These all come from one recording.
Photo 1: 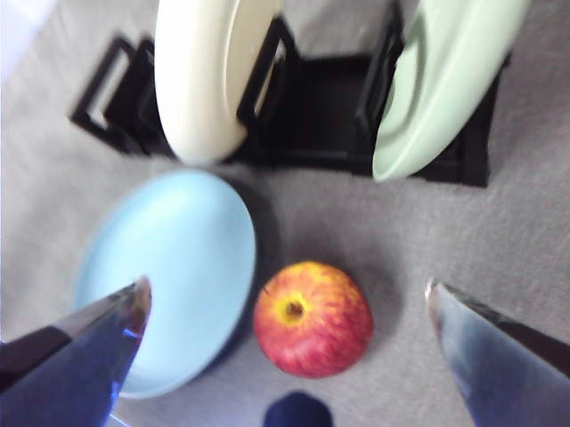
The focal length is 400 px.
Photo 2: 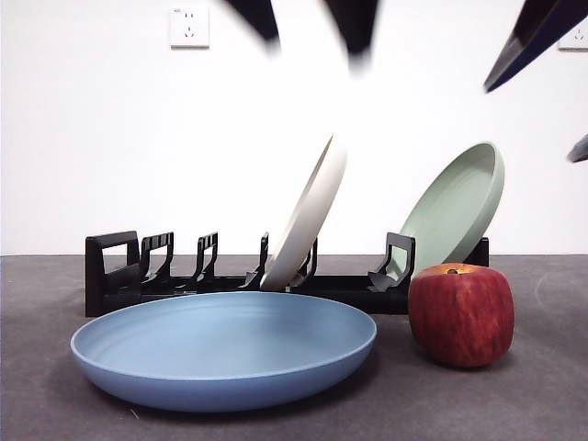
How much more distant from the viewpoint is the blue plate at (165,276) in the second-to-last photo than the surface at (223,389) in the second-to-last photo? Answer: By about 2.6 inches.
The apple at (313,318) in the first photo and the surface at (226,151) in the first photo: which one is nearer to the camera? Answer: It looks like the apple at (313,318) in the first photo is nearer.
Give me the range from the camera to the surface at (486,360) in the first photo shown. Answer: Around 3.2 inches.
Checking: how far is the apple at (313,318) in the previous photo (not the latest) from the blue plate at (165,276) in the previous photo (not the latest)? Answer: About 7.6 inches, straight-line.
